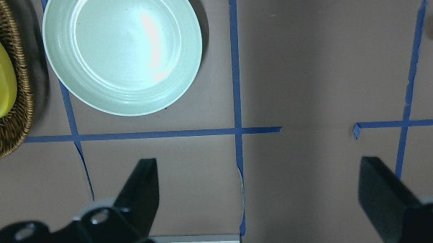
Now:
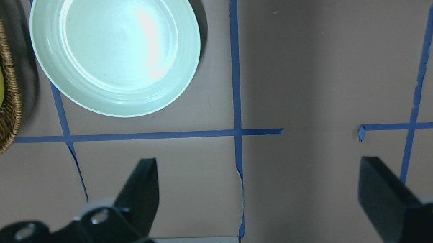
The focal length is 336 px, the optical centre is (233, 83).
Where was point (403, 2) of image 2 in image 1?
[392, 5]
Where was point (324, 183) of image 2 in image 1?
[322, 181]
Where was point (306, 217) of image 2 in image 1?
[305, 214]
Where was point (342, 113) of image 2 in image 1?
[337, 111]
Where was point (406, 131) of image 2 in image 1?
[400, 128]
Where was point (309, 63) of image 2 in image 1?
[305, 64]
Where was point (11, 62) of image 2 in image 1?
[24, 64]
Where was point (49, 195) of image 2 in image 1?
[56, 194]
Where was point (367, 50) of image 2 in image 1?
[360, 51]
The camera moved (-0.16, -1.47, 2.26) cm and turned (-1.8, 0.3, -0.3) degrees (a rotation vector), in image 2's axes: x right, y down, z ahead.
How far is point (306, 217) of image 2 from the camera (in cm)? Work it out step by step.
Match in image 1: (305, 214)
Lens distortion: small
With the camera's turn undone = (305, 214) rotated by (1.8, -0.3, 0.3) degrees = (302, 202)
Parallax in y = 202 - 217 = -15 px
Pixels from centre = 202 - 83 = 119 px
Depth = (focal length × move down - pixels from centre × move ahead) / parallax = (336 × (-1.47) - 119 × 2.26) / (-15) = (-493.92 - 268.94) / (-15) = -762.86 / (-15) = 50.9 cm
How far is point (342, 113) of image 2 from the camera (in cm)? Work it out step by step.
Match in image 1: (337, 111)
Lens distortion: small
With the camera's turn undone = (337, 111) rotated by (1.8, -0.3, 0.3) degrees = (335, 101)
Parallax in y = 101 - 113 = -12 px
Pixels from centre = 101 - 83 = 18 px
Depth = (focal length × move down - pixels from centre × move ahead) / parallax = (336 × (-1.47) - 18 × 2.26) / (-12) = (-493.92 - 40.68) / (-12) = -534.6 / (-12) = 44.6 cm
